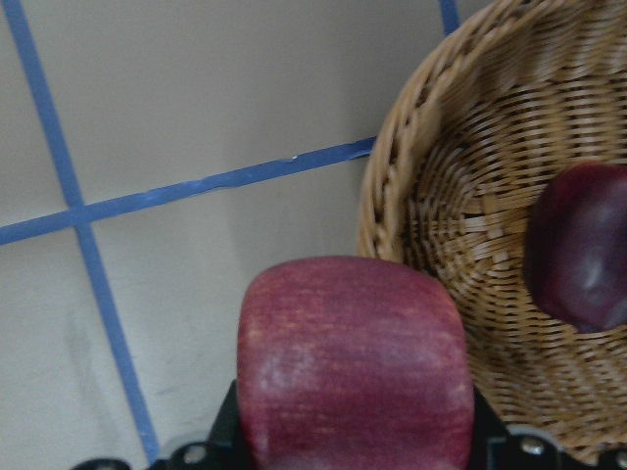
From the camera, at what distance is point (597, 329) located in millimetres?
227

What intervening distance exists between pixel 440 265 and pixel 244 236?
0.12 meters

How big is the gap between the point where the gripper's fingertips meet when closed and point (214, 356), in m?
0.15

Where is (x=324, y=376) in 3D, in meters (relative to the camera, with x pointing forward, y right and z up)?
(0.120, 0.002, -0.037)

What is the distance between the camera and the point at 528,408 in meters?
0.25

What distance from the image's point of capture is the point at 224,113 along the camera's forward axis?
0.856 ft

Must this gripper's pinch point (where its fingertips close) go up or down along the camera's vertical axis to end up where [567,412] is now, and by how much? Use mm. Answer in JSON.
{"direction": "down", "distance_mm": 41}

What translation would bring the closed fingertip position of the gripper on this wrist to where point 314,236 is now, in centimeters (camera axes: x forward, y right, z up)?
(11.7, -1.2, 5.7)

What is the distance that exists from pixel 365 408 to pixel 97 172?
0.21 meters

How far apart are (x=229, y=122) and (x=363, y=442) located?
0.20 meters

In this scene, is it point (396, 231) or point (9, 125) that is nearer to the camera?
point (396, 231)

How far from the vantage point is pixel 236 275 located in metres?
0.28

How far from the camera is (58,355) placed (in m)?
0.28

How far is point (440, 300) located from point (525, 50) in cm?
16.4

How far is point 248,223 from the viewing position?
27.3cm

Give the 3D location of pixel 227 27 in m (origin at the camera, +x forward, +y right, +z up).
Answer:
(0.253, -0.049, 0.115)

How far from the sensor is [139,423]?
0.943 ft

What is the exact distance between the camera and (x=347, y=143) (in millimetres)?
270

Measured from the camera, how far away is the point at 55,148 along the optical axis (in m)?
0.26

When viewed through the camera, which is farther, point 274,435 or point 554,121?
point 554,121

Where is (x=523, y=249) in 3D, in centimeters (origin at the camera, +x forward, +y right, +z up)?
(26.5, 12.1, -0.8)

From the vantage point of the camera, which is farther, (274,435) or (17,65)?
(17,65)

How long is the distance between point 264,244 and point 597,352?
8.66 inches

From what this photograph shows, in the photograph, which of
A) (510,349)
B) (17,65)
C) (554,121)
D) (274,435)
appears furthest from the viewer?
(510,349)

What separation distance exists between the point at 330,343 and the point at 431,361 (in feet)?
0.09

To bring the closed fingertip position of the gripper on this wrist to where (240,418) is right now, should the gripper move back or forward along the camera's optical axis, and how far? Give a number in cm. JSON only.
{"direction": "back", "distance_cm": 3.3}

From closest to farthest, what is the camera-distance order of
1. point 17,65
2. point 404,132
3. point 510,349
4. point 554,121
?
point 404,132
point 17,65
point 554,121
point 510,349
